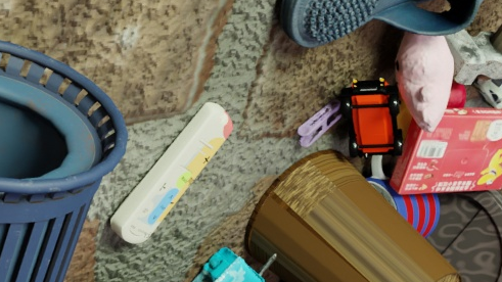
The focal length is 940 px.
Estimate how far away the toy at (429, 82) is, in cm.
84.3
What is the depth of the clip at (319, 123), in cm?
83.5
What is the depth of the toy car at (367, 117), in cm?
85.4
